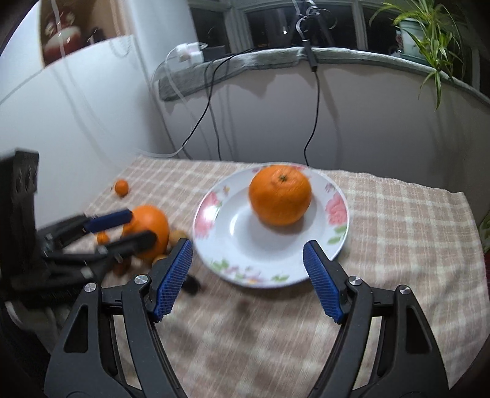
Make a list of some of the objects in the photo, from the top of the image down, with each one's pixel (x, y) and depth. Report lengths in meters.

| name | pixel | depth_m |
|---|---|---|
| white power adapter | [192, 52] | 0.378 |
| orange fruit | [121, 187] | 0.347 |
| orange fruit | [279, 195] | 0.191 |
| brown round fruit | [175, 235] | 0.221 |
| white floral plate | [229, 238] | 0.221 |

